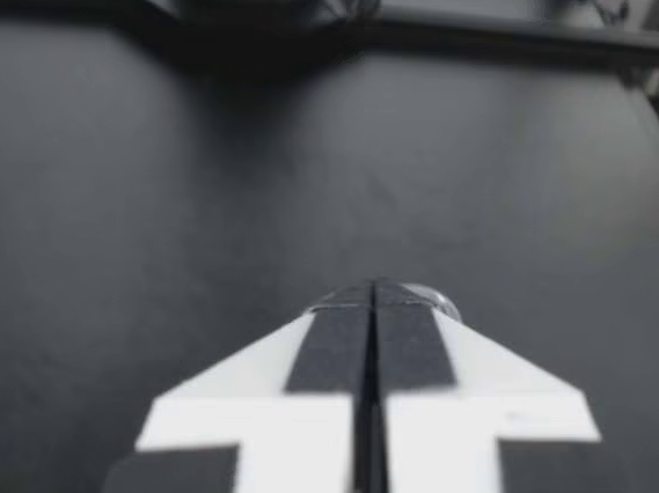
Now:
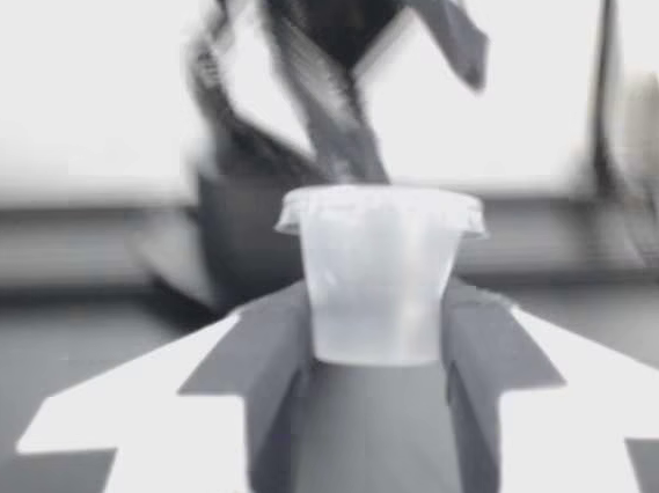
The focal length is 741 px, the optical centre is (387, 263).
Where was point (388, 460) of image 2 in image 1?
[348, 191]
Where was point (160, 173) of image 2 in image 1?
out of view
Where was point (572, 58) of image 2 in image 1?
out of view
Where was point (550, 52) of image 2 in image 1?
out of view
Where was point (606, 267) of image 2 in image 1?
[567, 29]
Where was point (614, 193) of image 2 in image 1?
out of view
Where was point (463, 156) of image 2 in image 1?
out of view
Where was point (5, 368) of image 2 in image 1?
out of view
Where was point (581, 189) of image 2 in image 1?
out of view
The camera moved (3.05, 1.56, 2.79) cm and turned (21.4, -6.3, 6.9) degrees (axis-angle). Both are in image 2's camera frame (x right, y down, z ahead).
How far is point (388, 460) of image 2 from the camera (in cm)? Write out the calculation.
In image 1: (348, 191)
Lens distortion: small
With the camera's turn undone = (348, 191) rotated by (-21.4, 6.3, -6.9) degrees = (439, 473)
Shift in x = 439 - 388 = 51 px
Pixels from centre = 439 - 387 = 52 px
Depth = (focal length * move right - pixels from centre * move ahead) / shift = (741 * 3.05 - 52 * 2.79) / 51 = (2260.05 - 145.08) / 51 = 2114.97 / 51 = 41.5 cm
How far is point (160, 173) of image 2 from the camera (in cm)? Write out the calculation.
In image 1: out of view, so can't triangulate
Estimated depth ≈ 86.4 cm
